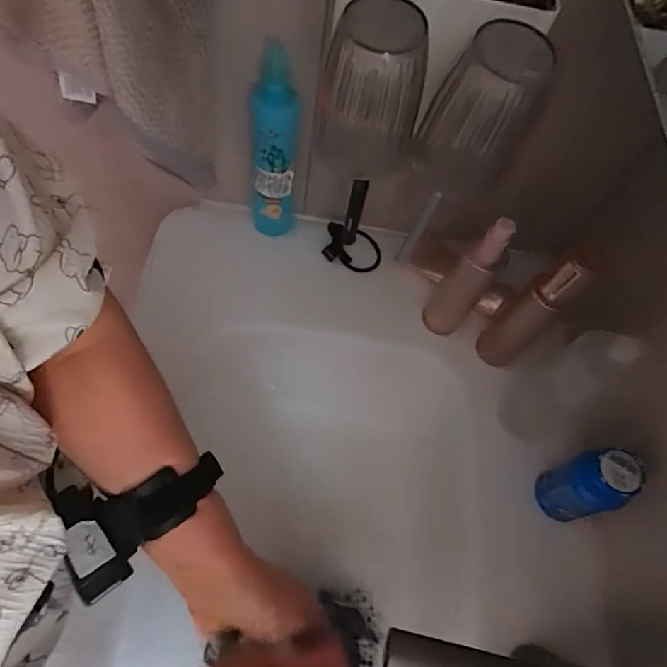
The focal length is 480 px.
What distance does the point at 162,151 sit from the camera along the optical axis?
391 millimetres

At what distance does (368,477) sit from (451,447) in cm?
9.3

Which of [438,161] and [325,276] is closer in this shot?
[438,161]

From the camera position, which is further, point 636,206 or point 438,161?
point 636,206

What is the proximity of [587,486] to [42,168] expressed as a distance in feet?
1.468

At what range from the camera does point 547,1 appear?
0.313 meters

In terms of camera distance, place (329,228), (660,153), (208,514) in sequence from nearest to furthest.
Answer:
1. (208,514)
2. (660,153)
3. (329,228)

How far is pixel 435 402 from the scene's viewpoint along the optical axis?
20.22 inches

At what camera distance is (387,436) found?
0.517 metres

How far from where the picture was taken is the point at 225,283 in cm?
53.2

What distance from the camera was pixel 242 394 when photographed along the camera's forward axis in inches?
20.42

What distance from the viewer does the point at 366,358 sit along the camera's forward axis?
530 mm

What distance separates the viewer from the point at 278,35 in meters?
0.401

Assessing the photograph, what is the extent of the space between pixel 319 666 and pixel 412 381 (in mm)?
286

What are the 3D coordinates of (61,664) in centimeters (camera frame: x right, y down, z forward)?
(-20.8, 25.3, 35.3)

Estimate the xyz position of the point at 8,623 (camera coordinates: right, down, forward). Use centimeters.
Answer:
(-15.7, 14.0, 22.2)

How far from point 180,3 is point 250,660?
1.504 feet

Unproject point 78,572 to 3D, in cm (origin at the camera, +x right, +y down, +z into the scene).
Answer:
(-15.6, 14.6, 28.4)

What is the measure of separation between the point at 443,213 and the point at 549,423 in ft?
0.857

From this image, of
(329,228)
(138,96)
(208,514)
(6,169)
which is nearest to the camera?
(6,169)

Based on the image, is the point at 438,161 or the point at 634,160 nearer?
the point at 438,161

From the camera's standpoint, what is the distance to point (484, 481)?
490 millimetres

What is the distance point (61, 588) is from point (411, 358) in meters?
0.372
